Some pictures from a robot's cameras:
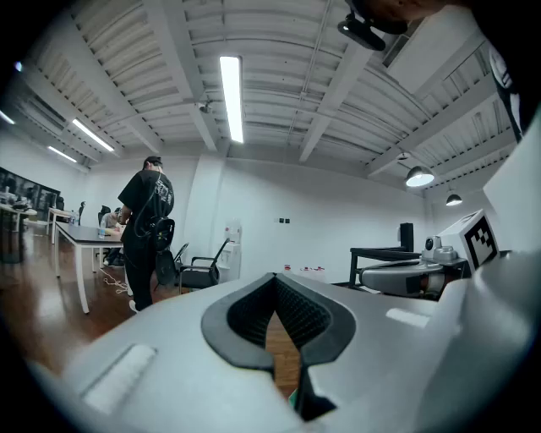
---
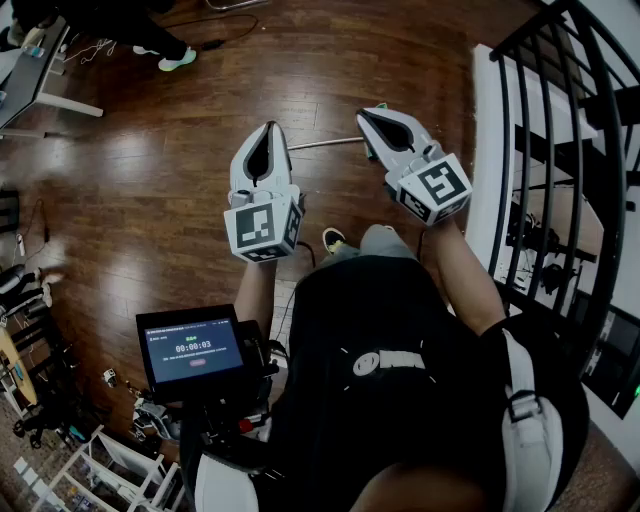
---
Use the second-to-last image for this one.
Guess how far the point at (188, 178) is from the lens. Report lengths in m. 2.39 m.
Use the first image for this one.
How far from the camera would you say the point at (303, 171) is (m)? 2.62 m.
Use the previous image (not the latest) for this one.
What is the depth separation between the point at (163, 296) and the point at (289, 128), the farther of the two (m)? 0.76 m.
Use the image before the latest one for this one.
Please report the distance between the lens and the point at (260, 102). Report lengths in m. 1.53 m.
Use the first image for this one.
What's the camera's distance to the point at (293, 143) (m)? 2.43 m.
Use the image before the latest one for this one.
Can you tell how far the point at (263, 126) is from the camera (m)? 2.02 m.
